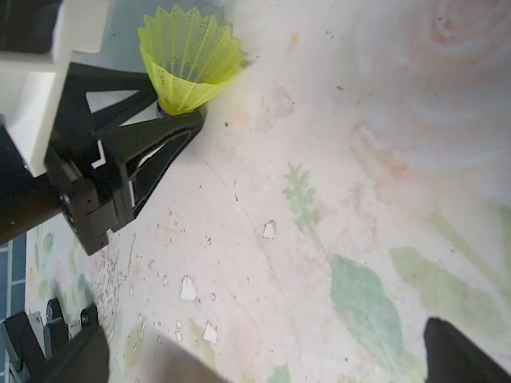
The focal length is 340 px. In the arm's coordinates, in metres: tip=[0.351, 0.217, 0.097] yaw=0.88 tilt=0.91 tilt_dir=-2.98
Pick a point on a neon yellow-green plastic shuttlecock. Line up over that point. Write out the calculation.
Neon yellow-green plastic shuttlecock: at (185, 85)
Going straight down, the gripper lands at: (389, 274)
Error right in the picture ~ -0.108 m
Error up in the picture ~ 0.092 m
Picture right, in the arm's axes = (cos(yaw), sin(yaw)) = (cos(0.88), sin(0.88)) = (0.637, 0.771)
Picture up, in the arm's axes = (-sin(yaw), cos(yaw)) = (-0.771, 0.637)
Move = error right * picture right + error up * picture up = -0.108 * (0.637, 0.771) + 0.092 * (-0.771, 0.637) = (-0.140, -0.025) m
New position = tip + move = (0.351, 0.217) + (-0.140, -0.025) = (0.211, 0.192) m
Length of the move = sqrt((-0.140)**2 + (-0.025)**2) = 0.142 m
Lined up before the move (within 0.02 m)? 0.142 >= 0.02, so no
